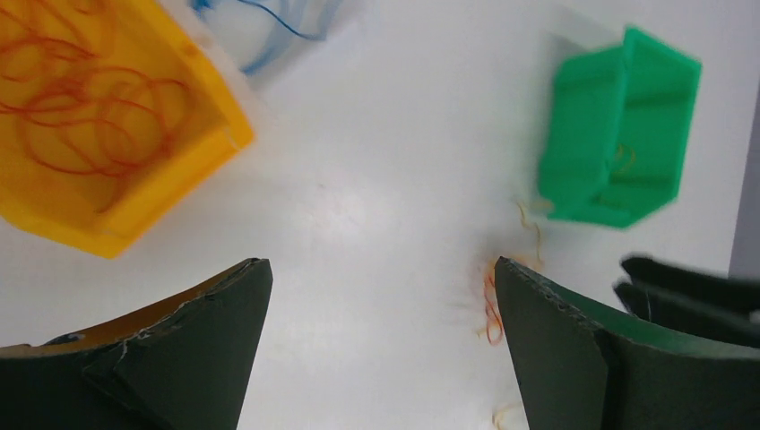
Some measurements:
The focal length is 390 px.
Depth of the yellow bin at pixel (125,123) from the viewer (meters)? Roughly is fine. 0.26 m.
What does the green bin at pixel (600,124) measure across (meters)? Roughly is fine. 0.14 m or so.
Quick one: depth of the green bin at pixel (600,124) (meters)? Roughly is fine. Close to 0.35 m.
